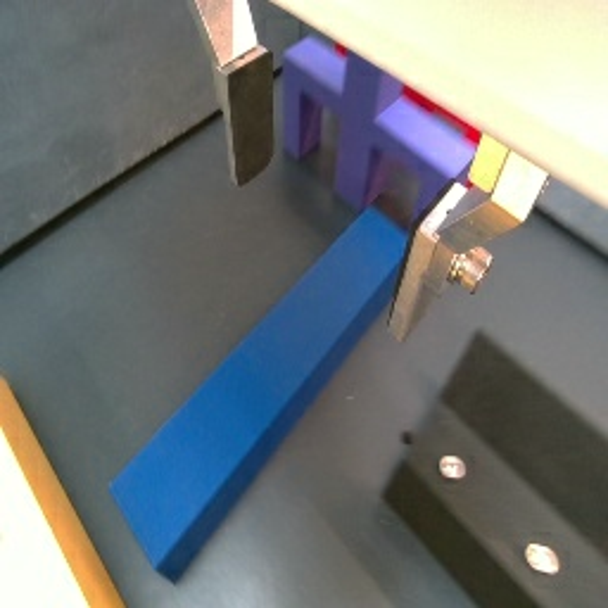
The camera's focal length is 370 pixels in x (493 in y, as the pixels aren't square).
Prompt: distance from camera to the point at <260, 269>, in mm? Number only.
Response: 276

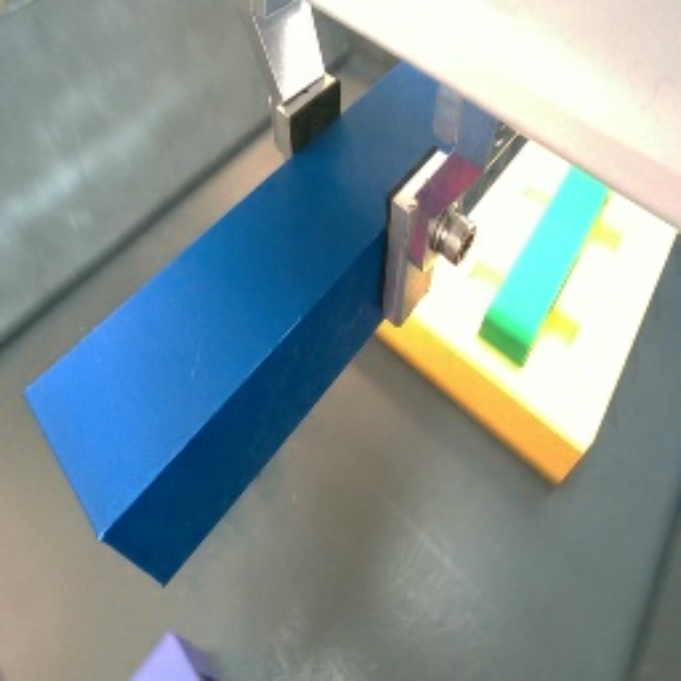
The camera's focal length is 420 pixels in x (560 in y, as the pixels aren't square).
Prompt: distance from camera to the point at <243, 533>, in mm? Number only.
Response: 323

